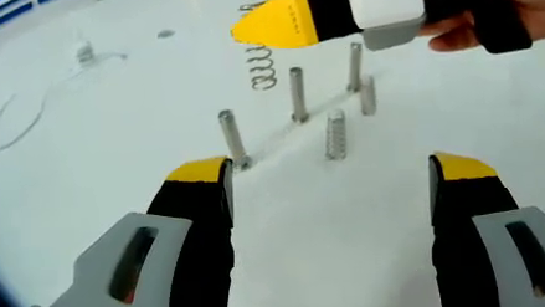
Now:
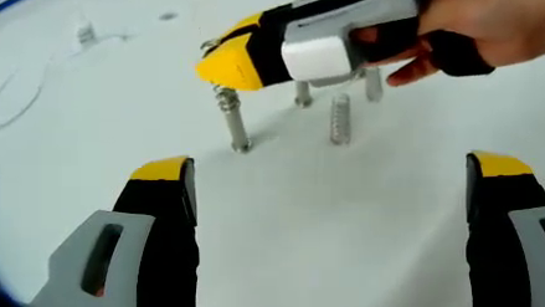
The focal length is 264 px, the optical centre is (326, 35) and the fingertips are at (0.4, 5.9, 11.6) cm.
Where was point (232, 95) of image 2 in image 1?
[231, 115]
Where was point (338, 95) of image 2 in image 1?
[333, 111]
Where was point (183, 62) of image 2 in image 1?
[183, 80]
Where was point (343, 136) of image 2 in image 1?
[338, 151]
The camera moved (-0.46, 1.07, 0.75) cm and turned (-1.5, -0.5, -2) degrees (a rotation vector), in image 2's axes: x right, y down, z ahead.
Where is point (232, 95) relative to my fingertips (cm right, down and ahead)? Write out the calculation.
Same point in image 1: (231, 115)
Lens distortion: too large to triangulate
Depth by eye ≈ 16.9 cm
Right of the camera ≈ -6.4 cm
Down from the camera ≈ 4.1 cm
Offset = (right, down, depth) - fingertips = (-6.4, 4.1, 16.9) - (0.4, 5.9, 11.6) = (-6.8, -1.8, 5.3) cm
Between the fingers? no
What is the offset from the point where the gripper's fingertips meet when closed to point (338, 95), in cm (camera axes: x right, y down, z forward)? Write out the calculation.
Same point in image 1: (333, 111)
Lens distortion: small
Without the rotation = (333, 111) rotated by (1.5, 0.5, 2) degrees = (333, 104)
Shift in y = 104 - 95 = 9 px, too small to triangulate
Depth by eye ≈ 24.6 cm
Right of the camera = (x - centre x) * depth / focal length = (338 - 326) * 24.6 / 264 = 1.1 cm
Down from the camera = (y - centre y) * depth / focal length = (95 - 35) * 24.6 / 264 = 5.6 cm
Offset = (right, down, depth) - fingertips = (1.1, 5.6, 24.6) - (0.4, 5.9, 11.6) = (0.7, -0.3, 13.0) cm
Between the fingers? no
